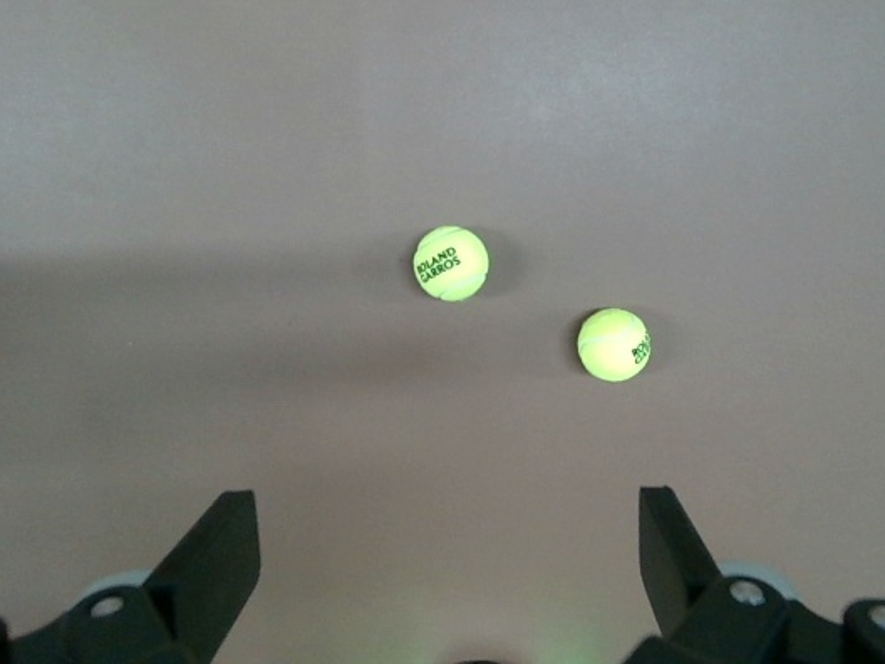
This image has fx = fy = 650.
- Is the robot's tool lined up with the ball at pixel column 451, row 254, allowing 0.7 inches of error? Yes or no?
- no
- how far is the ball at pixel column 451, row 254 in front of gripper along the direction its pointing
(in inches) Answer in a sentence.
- The forward distance from the fingertips along the gripper's pointing direction to the ball at pixel column 451, row 254 is 16.8 inches.
